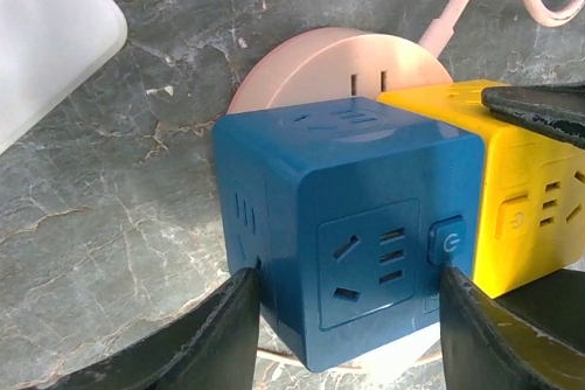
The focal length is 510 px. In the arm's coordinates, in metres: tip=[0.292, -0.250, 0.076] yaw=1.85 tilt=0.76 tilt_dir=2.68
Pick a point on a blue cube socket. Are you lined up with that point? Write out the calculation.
Blue cube socket: at (354, 228)
Going straight down, the gripper lands at: (348, 279)
Offset right in the picture ≈ -0.009 m
Offset up in the picture ≈ 0.023 m
Picture right, in the arm's axes = (cos(yaw), sin(yaw)) = (cos(1.85), sin(1.85)) = (-0.276, 0.961)
Picture up, in the arm's axes = (-sin(yaw), cos(yaw)) = (-0.961, -0.276)
Move = offset right × picture right + offset up × picture up = -0.009 × (-0.276, 0.961) + 0.023 × (-0.961, -0.276) = (-0.020, -0.015) m
Goal = tip + move = (0.292, -0.250) + (-0.020, -0.015) = (0.272, -0.265) m
Length of the move = √((-0.020)² + (-0.015)²) = 0.025 m
Lined up (within 0.02 m)? 0.025 ≥ 0.02, so no
